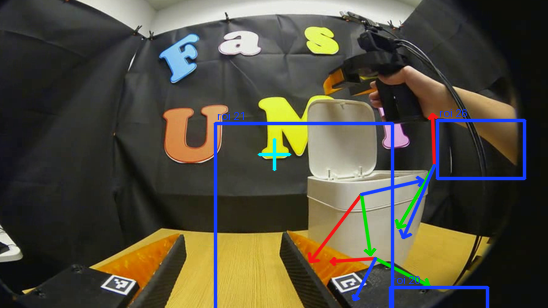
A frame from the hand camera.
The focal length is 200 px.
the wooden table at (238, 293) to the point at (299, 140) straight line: 65.4 cm.
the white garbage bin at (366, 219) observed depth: 22.9 cm.
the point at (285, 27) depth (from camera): 88.4 cm.
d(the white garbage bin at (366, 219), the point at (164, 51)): 117.5 cm.
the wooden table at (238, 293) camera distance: 29.3 cm.
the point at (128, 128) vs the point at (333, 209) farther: The point at (128, 128).
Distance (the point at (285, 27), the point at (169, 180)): 109.1 cm.
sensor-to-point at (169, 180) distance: 72.8 cm.
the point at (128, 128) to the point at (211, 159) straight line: 44.6 cm.
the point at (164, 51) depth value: 81.0 cm.
